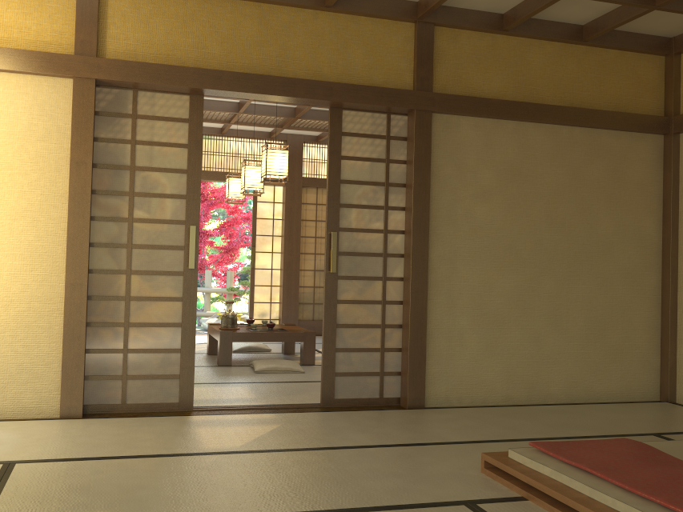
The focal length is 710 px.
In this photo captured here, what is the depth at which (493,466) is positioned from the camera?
12.0 feet

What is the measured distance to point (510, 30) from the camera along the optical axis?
5542 millimetres

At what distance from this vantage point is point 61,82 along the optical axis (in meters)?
4.61

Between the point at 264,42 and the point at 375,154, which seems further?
the point at 375,154

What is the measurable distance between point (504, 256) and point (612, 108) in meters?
1.58

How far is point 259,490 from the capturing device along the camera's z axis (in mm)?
3233

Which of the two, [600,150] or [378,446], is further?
[600,150]

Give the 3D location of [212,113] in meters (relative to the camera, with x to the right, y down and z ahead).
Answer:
(-1.65, -1.83, 9.03)

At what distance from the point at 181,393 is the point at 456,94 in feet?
9.93

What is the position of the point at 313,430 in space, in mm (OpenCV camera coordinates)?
(-175, 1090, 4439)

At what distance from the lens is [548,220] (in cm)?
571

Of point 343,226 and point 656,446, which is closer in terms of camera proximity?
point 656,446

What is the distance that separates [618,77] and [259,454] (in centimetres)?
429

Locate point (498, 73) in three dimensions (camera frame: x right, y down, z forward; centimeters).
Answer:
(123, -144, 559)

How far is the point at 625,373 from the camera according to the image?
19.4ft

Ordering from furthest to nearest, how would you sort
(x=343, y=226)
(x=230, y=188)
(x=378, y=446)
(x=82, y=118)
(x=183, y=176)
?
(x=230, y=188)
(x=343, y=226)
(x=183, y=176)
(x=82, y=118)
(x=378, y=446)

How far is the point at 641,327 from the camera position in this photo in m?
5.97

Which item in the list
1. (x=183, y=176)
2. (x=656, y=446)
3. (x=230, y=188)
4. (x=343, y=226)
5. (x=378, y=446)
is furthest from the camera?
(x=230, y=188)

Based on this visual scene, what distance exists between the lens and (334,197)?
530cm

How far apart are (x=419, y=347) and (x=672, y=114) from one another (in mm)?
2933

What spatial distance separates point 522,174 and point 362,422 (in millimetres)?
2366

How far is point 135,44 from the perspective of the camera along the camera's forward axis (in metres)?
4.75

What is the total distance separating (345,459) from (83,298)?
205 cm
